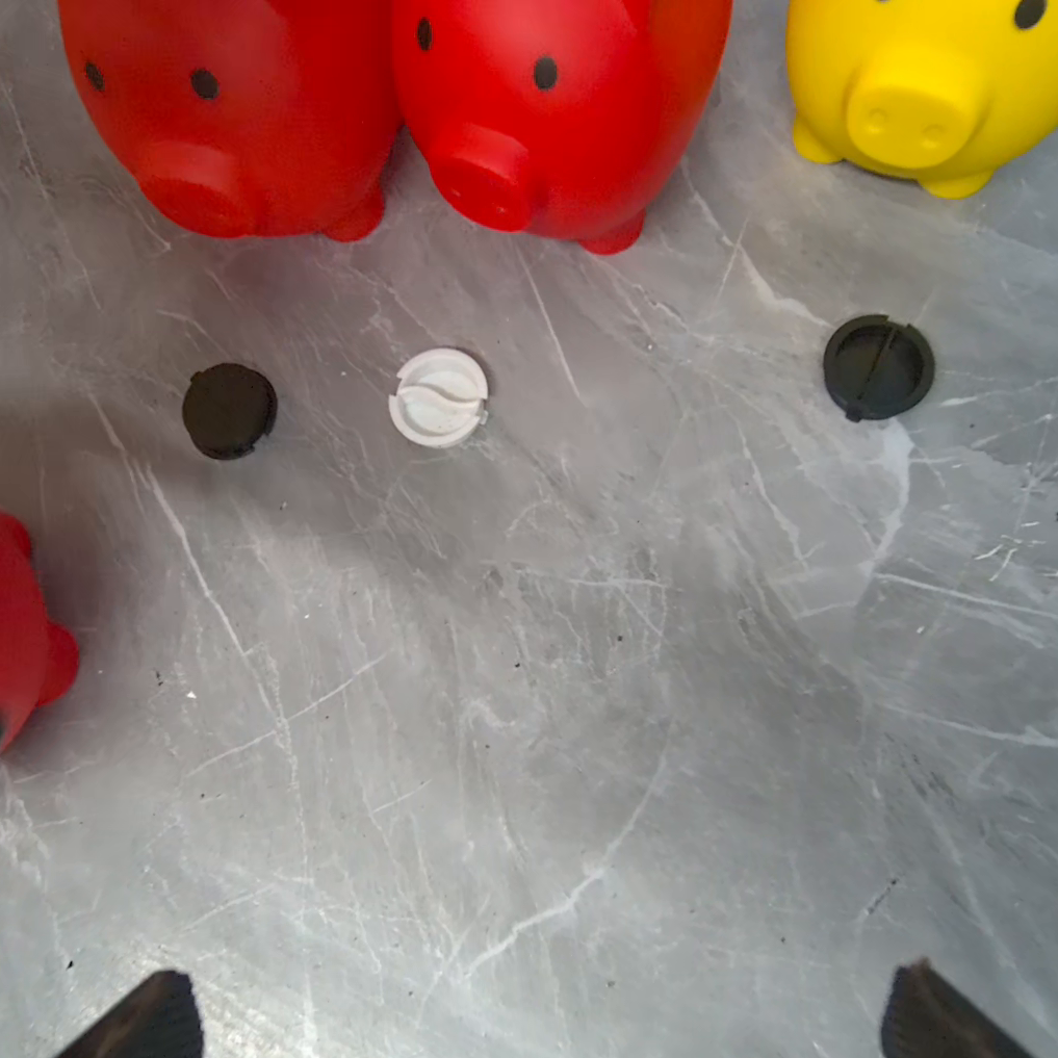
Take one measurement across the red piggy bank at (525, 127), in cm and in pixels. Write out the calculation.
Real size ≈ 8.8 cm
Opposite edges: (410, 127), (695, 127)
Apparent size = 695 - 410 = 285 px
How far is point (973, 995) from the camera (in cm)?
19.7
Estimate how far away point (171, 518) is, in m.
0.260
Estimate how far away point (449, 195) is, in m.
0.226
